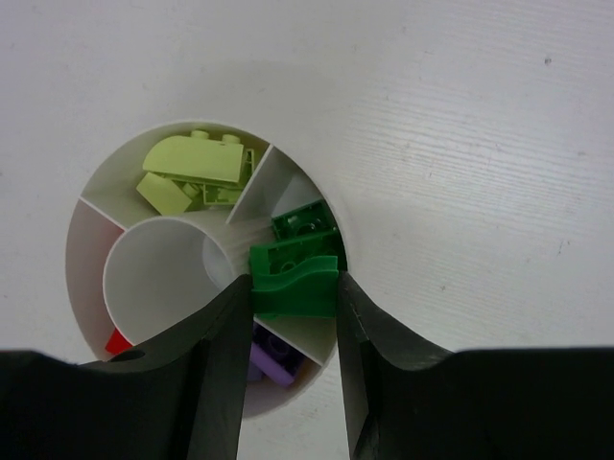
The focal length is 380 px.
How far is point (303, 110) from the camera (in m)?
0.257
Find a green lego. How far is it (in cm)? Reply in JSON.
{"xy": [165, 195], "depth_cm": 20.2}
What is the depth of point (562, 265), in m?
0.238
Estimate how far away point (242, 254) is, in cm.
16.2
